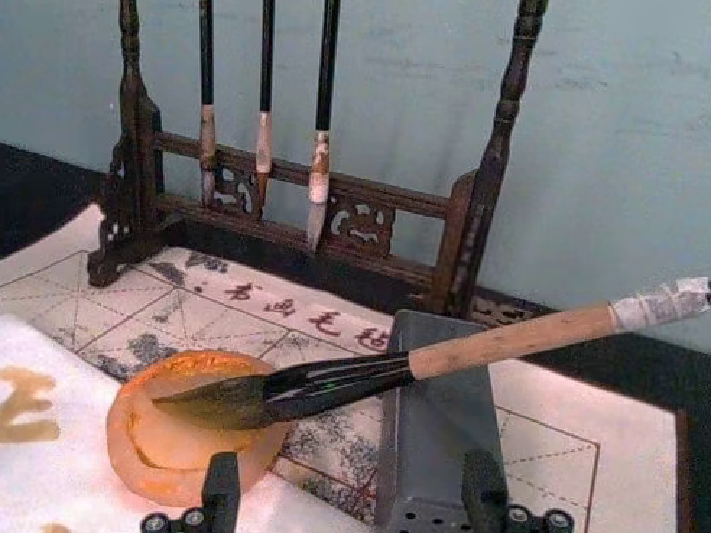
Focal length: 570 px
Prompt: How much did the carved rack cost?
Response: I can't tell the rack's price from a photo.

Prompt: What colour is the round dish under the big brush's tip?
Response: Orange

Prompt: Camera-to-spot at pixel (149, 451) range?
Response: roughly 26.5 centimeters

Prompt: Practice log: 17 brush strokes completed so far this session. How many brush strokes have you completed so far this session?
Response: 17 brush strokes

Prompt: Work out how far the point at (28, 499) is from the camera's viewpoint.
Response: roughly 25.1 centimeters

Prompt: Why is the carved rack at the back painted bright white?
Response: It isn't white; it's dark brown.

